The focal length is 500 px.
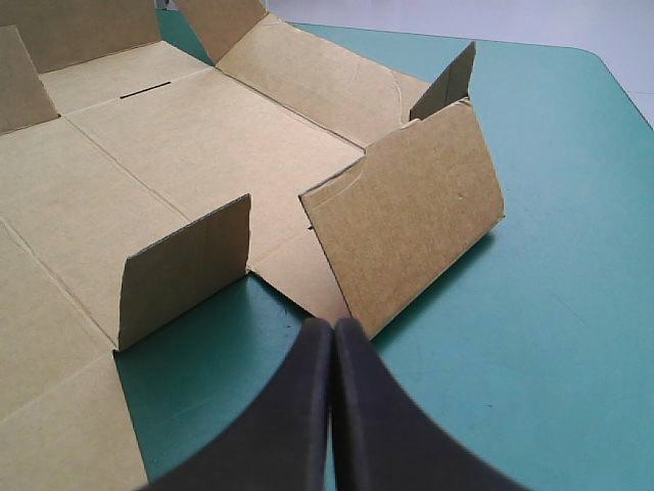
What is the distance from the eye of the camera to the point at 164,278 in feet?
0.93

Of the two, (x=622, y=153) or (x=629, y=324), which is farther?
(x=622, y=153)

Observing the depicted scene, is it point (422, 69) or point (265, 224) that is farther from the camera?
point (422, 69)

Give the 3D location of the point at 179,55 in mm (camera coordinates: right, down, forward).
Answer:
(-174, -197, 603)

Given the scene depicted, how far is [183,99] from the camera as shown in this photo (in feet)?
1.73

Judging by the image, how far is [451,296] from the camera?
353 mm

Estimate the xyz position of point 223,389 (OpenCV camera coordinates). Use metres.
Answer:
(-0.058, 0.095, 0.288)

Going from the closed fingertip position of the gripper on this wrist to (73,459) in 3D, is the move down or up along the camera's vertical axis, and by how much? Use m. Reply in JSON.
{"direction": "down", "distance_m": 0.086}

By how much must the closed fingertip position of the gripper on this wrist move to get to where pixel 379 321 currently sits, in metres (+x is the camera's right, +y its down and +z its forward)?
(0.032, 0.030, 0.191)

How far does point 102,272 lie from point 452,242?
24.2 cm

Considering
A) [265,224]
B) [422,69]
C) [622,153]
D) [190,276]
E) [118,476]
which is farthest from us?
[422,69]

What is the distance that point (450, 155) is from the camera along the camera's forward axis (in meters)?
0.36

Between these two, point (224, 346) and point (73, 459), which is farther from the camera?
point (224, 346)

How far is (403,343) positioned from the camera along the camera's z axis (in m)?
0.32

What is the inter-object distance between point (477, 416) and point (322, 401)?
235 millimetres

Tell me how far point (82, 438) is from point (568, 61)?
70.0cm

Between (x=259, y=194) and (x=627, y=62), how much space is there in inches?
23.66

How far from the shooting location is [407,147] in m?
0.33

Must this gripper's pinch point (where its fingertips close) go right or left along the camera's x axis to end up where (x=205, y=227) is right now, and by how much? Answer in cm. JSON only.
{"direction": "left", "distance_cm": 6.7}

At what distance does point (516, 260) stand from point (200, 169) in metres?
0.27

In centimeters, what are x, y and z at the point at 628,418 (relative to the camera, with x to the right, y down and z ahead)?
(17.5, 11.4, 29.4)

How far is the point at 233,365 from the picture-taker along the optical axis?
300 mm

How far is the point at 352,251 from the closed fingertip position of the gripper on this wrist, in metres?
0.18

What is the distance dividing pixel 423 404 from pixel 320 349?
21.3 centimetres

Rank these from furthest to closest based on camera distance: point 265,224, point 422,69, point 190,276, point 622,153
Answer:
point 422,69
point 622,153
point 265,224
point 190,276

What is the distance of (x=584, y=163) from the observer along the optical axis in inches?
19.56

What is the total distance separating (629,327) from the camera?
1.132 ft
